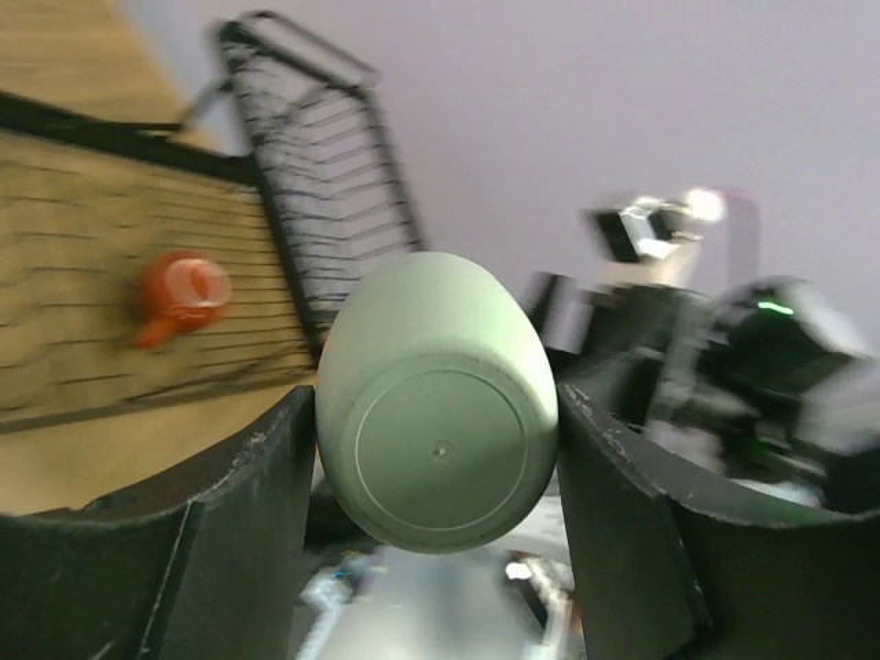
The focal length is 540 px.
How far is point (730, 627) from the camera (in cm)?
6.1
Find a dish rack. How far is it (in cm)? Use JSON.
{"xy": [323, 165], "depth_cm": 76.0}
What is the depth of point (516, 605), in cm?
91.1
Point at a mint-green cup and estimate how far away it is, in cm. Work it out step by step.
Location: (437, 413)
Edge pixels: (316, 402), (556, 402)
Span in pixels = 556 - 316 = 240 px
Real span ≈ 5.3 cm
Distance from the camera = focal length × real span / span in pixels = 540 × 5.3 / 240 = 11.9 cm
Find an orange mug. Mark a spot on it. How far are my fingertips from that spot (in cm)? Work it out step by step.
Where the fingertips would meet: at (434, 391), depth ≈ 14.9 cm
Orange mug: at (179, 293), depth ≈ 51.4 cm
Ahead = object depth - fingertip depth = 51.4 - 14.9 = 36.5 cm
Right of the fingertips ≈ -24.8 cm
Down from the fingertips ≈ -5.0 cm
Distance = √(ahead² + right² + down²) = √(36.5² + (-24.8)² + (-5.0)²) = 44.4 cm
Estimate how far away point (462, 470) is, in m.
0.117
